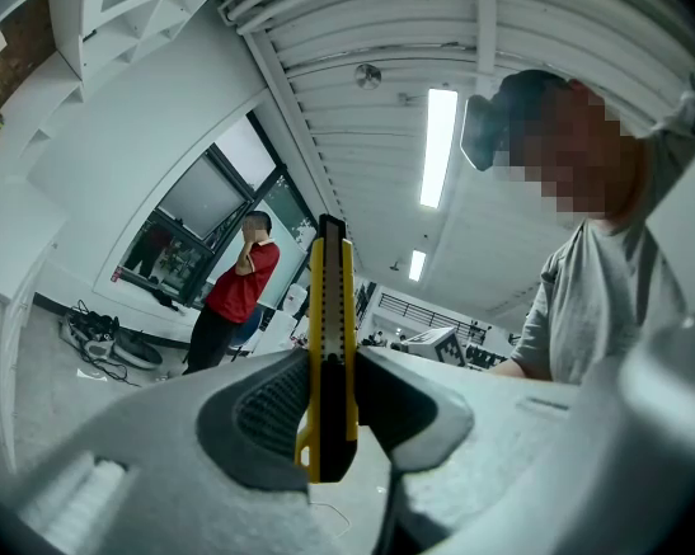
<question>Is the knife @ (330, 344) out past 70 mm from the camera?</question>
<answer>yes</answer>
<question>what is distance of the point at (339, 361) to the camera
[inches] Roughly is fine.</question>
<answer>roughly 4 in</answer>
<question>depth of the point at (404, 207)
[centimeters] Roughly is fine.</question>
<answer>roughly 261 cm</answer>
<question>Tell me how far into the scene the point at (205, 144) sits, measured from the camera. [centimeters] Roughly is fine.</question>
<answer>roughly 112 cm</answer>
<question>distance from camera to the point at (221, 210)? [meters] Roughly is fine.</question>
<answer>roughly 1.84 m</answer>
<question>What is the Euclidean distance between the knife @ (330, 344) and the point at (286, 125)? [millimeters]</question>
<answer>roughly 2458 mm</answer>
